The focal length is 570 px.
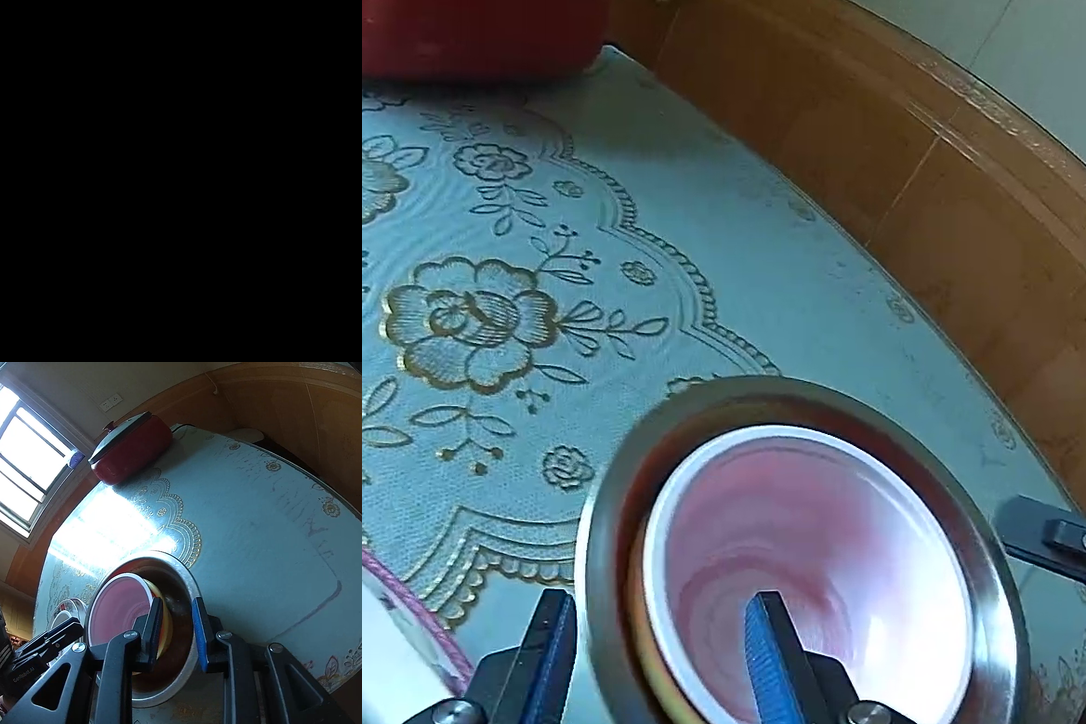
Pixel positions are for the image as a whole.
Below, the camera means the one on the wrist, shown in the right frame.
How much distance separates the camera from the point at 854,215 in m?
1.240

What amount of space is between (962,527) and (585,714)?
0.513ft

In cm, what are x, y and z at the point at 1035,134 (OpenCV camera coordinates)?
(59.1, -44.9, 90.7)

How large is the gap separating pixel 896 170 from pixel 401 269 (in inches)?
42.99

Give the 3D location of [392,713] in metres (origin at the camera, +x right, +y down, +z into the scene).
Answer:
(-0.080, 0.083, 0.101)

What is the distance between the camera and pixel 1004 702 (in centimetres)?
16.0

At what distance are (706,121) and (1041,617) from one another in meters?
0.541

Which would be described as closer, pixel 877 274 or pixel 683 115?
pixel 877 274

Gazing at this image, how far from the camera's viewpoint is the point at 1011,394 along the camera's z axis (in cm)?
104.8

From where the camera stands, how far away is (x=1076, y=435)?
0.953m

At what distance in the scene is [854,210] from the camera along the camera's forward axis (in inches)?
48.71

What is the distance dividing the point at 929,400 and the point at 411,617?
34.0 cm

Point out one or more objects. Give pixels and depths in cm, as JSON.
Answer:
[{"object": "wooden wall panel", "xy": [989, 208], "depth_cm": 101.4}, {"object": "steel bowl", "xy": [593, 579], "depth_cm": 13.7}, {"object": "red lidded pot", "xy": [458, 3], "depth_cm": 36.5}]

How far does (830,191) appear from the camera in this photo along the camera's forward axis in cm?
127.0

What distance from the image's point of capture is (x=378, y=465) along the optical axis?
0.184 m

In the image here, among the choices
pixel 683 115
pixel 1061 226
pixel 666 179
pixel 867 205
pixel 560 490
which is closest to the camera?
pixel 560 490

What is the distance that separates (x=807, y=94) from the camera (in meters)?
1.244

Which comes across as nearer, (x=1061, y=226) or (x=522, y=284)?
(x=522, y=284)
